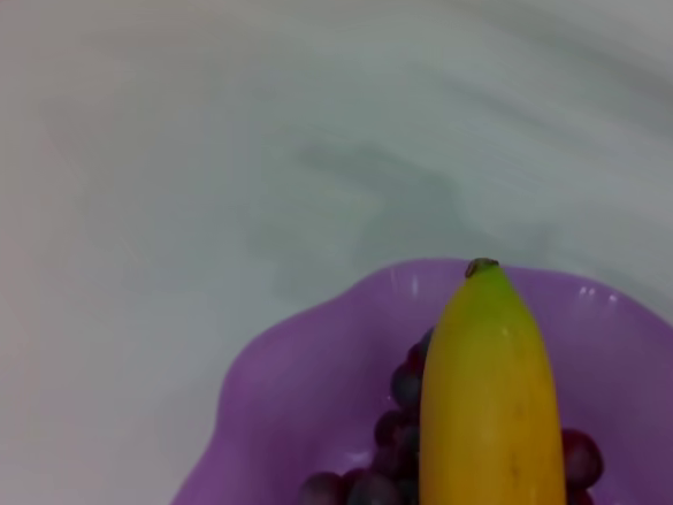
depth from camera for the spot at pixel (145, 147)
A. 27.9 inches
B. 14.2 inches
B
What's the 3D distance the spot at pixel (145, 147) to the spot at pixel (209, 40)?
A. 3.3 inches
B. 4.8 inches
A
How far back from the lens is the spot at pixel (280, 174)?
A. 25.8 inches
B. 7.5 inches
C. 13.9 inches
C
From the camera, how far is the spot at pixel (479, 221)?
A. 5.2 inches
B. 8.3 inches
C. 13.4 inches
C
